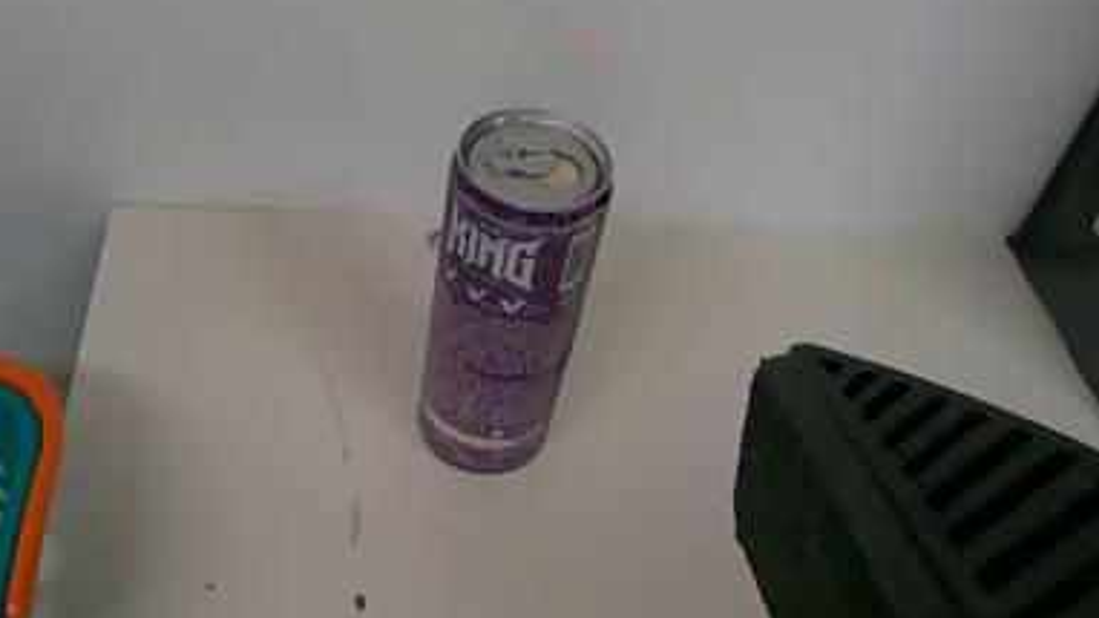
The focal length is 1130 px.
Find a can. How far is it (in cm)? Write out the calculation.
Pixel: (530, 173)
Edge pixels: (438, 273), (583, 309)
Apparent size = √((583 − 438)² + (309 − 273)²) = 149 px
Real size ≈ 5.5 cm
Distance from the camera = focal length × real size ÷ apparent size = 1130 × 5.5 ÷ 149 = 41.7 cm
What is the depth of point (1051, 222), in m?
0.581
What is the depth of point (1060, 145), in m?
0.569
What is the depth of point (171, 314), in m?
0.528
